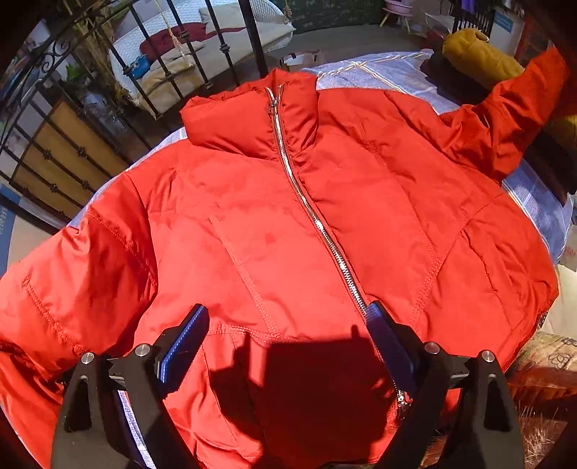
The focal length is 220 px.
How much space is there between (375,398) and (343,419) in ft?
0.108

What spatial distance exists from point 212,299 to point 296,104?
0.266 metres

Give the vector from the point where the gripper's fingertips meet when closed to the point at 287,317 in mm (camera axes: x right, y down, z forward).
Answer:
(1, 31, 59)

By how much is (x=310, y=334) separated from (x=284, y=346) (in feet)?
0.081

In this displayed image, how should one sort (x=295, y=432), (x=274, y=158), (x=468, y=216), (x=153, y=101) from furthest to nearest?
(x=153, y=101) > (x=274, y=158) > (x=468, y=216) > (x=295, y=432)

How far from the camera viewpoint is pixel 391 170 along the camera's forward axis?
23.8 cm

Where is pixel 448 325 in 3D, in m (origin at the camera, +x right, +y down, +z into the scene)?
(0.148, 0.075, 0.153)

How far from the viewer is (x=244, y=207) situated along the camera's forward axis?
0.254 metres

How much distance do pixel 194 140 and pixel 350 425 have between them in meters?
0.405

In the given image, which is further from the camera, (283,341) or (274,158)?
(274,158)

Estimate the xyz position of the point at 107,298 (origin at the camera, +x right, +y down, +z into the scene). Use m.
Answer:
(-0.178, 0.055, 0.162)

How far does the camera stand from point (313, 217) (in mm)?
239

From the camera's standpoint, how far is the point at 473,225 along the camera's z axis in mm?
178

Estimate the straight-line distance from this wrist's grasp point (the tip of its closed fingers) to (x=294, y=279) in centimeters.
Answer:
7.6

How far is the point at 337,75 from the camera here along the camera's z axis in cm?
37.0

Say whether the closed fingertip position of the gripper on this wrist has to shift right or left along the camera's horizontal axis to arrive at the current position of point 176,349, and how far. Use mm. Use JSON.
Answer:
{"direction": "left", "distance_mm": 44}

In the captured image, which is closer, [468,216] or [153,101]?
[468,216]

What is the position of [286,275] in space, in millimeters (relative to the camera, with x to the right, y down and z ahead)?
(-1, 31, 208)

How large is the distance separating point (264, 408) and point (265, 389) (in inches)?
0.75

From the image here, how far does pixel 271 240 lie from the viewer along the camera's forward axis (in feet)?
0.746

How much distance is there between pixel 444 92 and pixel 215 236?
0.549 m

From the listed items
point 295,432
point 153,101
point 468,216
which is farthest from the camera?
point 153,101

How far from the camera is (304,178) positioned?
26.8 centimetres

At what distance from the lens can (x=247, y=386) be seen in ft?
0.539

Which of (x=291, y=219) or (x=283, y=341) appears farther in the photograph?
(x=291, y=219)

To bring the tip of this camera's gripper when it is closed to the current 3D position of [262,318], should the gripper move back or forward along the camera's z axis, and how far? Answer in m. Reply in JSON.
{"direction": "forward", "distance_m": 0.060}

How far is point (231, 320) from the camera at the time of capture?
19.1 centimetres
